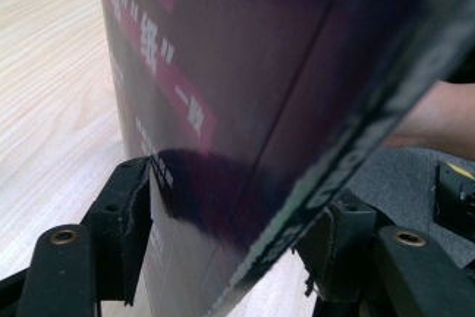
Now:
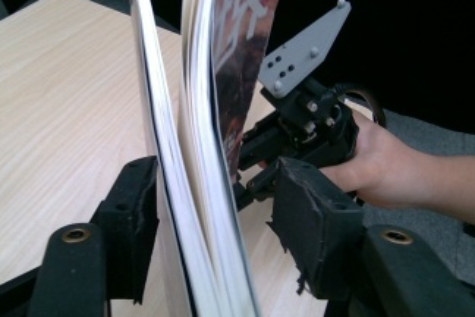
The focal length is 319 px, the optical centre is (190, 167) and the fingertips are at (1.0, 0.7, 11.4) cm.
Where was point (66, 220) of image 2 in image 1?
[14, 163]
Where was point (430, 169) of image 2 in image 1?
[445, 92]
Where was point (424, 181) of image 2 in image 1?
[438, 105]
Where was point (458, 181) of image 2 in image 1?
out of view
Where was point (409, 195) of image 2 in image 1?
[423, 125]
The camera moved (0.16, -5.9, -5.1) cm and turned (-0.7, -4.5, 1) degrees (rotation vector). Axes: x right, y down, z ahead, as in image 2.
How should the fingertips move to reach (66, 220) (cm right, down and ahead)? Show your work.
Match in image 1: (14, 163)
Lens distortion: small
With the camera's turn undone = (14, 163) rotated by (0.7, 4.5, -1) degrees = (45, 162)
Shift in y = 162 - 220 = -58 px
Pixels from centre = 162 - 167 = -5 px
Depth = (focal length · move down - pixels from centre · move ahead) / shift = (319 · (-5.9) - (-5) · (-5.1)) / (-58) = (-1882.1 - 25.5) / (-58) = -1907.6 / (-58) = 32.9 cm
Right of the camera = (x - centre x) · depth / focal length = (66 - 190) · 32.9 / 319 = -12.8 cm
Down from the camera = (y - centre y) · depth / focal length = (220 - 167) · 32.9 / 319 = 5.5 cm
From the fingertips = (right, down, depth) - fingertips = (-12.8, 5.5, 32.9) - (1.0, 0.7, 11.4) = (-13.8, 4.8, 21.5) cm
Would the fingertips close on that exact spot? no
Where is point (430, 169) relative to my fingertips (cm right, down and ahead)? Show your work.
Match in image 1: (445, 92)
Lens distortion: small
With the camera's turn undone = (445, 92) rotated by (0.7, 4.5, -1) degrees = (488, 77)
Shift in y = 77 - 169 = -92 px
Pixels from centre = 77 - 167 = -90 px
Depth = (focal length · move down - pixels from centre · move ahead) / shift = (319 · (-5.9) - (-90) · (-5.1)) / (-92) = (-1882.1 - 459) / (-92) = -2341.1 / (-92) = 25.4 cm
Right of the camera ≈ 19.3 cm
Down from the camera ≈ 0.2 cm
From the fingertips = (right, down, depth) - fingertips = (19.3, 0.2, 25.4) - (1.0, 0.7, 11.4) = (18.3, -0.5, 14.0) cm
Would the fingertips close on that exact spot? no
